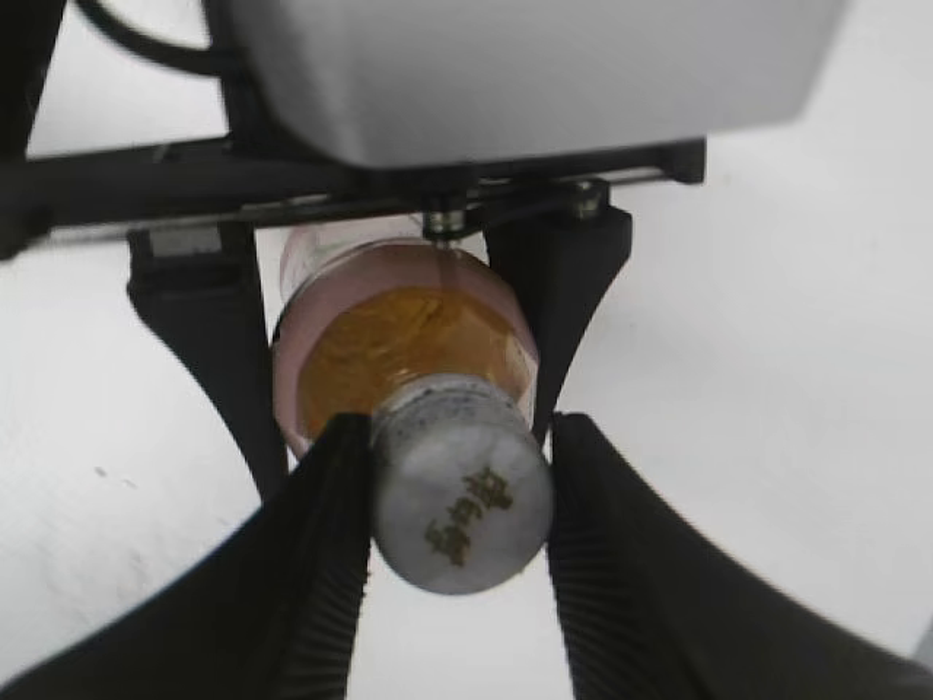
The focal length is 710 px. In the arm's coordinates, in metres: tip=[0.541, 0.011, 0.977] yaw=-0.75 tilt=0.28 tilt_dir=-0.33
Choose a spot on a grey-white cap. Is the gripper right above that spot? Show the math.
Grey-white cap: at (459, 502)
Where the gripper would land: (463, 472)
Error right in the picture ≈ -0.005 m
Error up in the picture ≈ 0.006 m (as if seen from straight overhead; perspective puts the point's pixel below the landing spot)
Picture right, in the arm's axes = (cos(yaw), sin(yaw)) = (cos(-0.75), sin(-0.75)) = (0.732, -0.682)
Picture up, in the arm's axes = (-sin(yaw), cos(yaw)) = (0.682, 0.732)
Move = error right · picture right + error up · picture up = -0.005 · (0.732, -0.682) + 0.006 · (0.682, 0.732) = (0.000, 0.008) m
New position = tip + move = (0.541, 0.011) + (0.000, 0.008) = (0.541, 0.019) m
Length of the move = √(0.000² + 0.008²) = 0.008 m
Lined up (within 0.02 m)? 0.008 < 0.02, so yes
